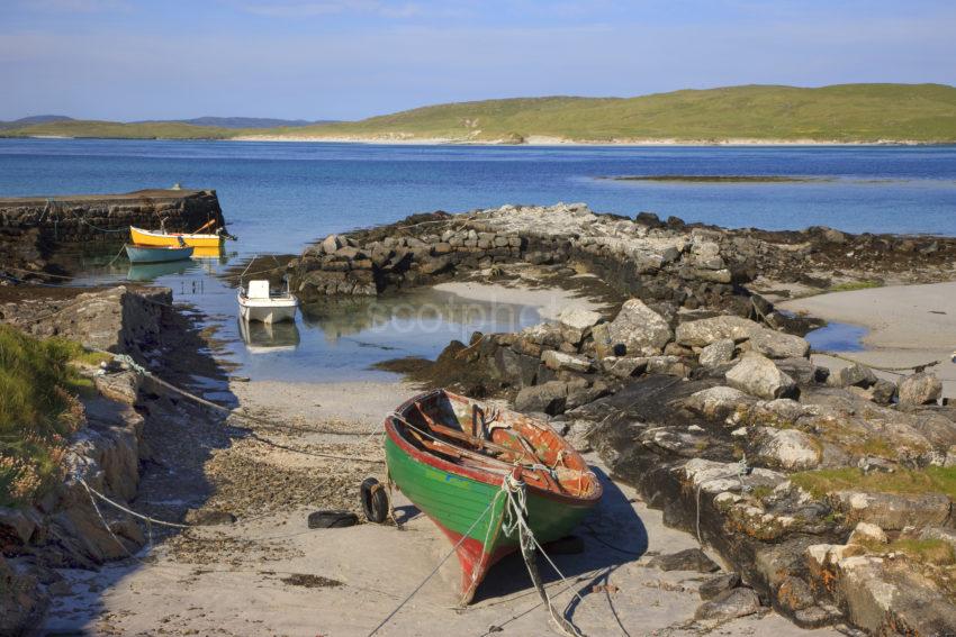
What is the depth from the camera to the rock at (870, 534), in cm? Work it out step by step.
Edges: (849, 537), (888, 539)
Actual size across the line of sight ≈ 35.5 cm
Size in the image = √((888 - 849)² + (539 - 537)²) = 39 px
Focal length ≈ 960 px
Depth = focal length × actual size / size in the image = 960 × 35.5 / 39 = 873.8 cm
